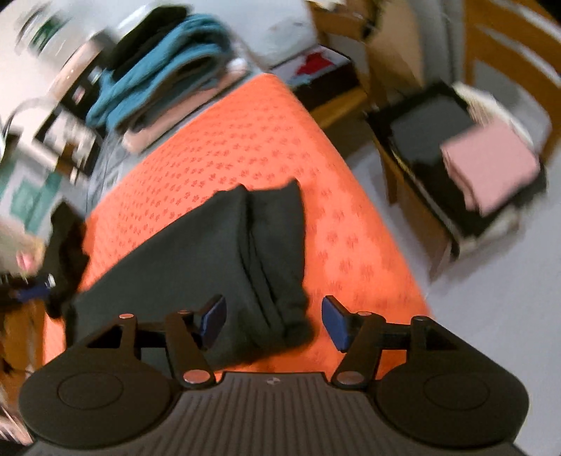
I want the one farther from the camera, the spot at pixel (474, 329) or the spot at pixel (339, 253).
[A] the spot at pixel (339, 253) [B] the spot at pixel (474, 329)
B

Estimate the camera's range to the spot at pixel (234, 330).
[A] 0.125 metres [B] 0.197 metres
B

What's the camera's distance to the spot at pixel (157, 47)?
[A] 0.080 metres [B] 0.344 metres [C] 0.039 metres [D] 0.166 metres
B

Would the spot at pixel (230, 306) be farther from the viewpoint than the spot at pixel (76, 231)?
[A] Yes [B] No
B

